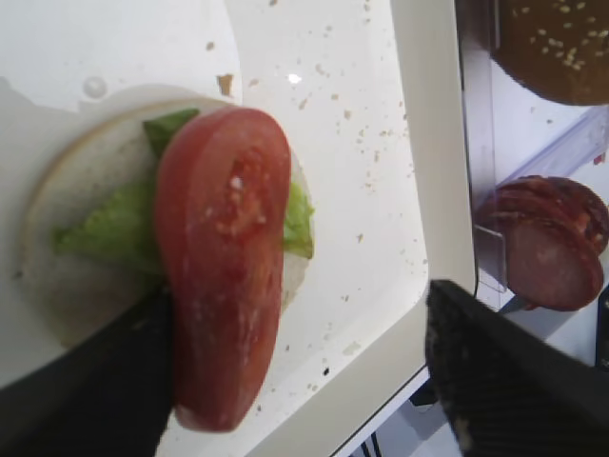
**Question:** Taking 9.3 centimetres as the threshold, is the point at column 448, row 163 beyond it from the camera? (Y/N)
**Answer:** Y.

